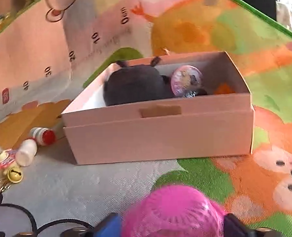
- depth to the play mat at [115, 37]: 0.573 m.
- the pink strainer at [172, 233] distance from viewpoint: 0.111 m.
- farther from camera (the pink box at [161, 132] vs the dark plush at [134, 86]): The dark plush.
- depth order point [13, 55] vs point [218, 114] - farther: Point [13, 55].
- sensor-to-point [232, 28] distance: 0.448 m.
- range the play mat at [115, 37] to point [204, 102]: 0.424 m.
- point [178, 109] depth estimate: 0.222 m.
